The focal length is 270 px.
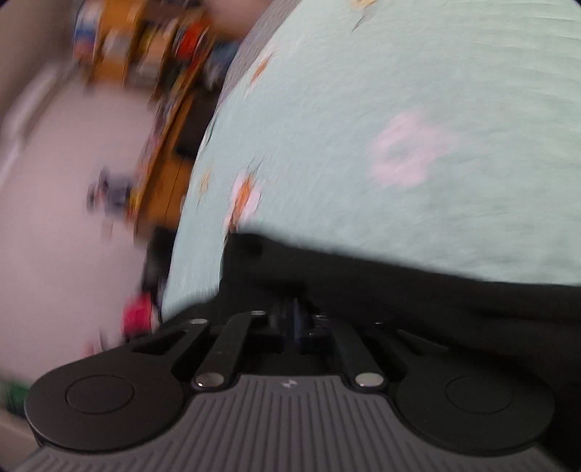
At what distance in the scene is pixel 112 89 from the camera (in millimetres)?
1917

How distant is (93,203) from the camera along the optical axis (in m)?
1.627

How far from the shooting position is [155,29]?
1562mm

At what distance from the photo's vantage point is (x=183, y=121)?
1.645 metres

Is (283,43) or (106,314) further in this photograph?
(106,314)

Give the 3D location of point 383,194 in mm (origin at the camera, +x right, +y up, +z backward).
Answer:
(55, 24, -150)

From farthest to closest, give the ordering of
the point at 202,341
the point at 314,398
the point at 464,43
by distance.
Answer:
the point at 464,43 → the point at 202,341 → the point at 314,398

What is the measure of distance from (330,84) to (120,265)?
6.319 ft

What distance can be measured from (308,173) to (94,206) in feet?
6.714

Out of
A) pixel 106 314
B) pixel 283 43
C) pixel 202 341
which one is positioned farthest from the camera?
pixel 106 314

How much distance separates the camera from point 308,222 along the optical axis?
0.713 feet

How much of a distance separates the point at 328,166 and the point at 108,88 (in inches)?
111.49

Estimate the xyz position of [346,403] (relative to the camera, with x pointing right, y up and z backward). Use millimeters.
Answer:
(12, -35, -47)

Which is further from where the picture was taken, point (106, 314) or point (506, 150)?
point (106, 314)

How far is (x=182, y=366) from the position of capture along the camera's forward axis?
0.061m

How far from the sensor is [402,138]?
0.147 meters

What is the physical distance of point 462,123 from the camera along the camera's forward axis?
0.361ft

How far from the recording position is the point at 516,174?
0.263ft

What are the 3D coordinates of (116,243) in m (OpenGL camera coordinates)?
(-1.270, -0.059, -1.676)

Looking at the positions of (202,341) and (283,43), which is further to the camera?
(283,43)

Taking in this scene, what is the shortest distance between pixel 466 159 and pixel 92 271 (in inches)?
81.81

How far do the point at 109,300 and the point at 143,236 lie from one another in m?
0.539

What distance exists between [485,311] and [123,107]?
275.9 centimetres
